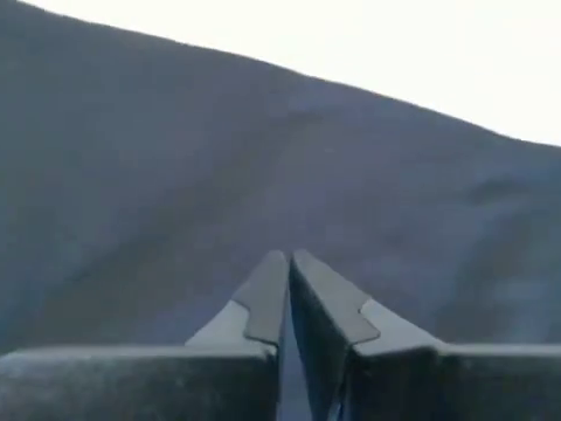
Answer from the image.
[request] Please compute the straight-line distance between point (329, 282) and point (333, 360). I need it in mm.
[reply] 18 millimeters
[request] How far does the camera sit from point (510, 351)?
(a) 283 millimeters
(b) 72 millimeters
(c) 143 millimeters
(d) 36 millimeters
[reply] d
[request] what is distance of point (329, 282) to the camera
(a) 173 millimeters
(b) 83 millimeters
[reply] b
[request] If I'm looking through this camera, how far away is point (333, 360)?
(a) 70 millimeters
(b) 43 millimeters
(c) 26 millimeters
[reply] a
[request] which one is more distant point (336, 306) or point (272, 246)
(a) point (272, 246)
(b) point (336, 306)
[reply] a
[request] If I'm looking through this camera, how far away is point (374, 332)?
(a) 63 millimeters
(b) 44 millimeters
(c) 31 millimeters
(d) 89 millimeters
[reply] a
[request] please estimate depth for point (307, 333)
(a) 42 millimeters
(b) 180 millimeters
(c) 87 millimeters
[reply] c
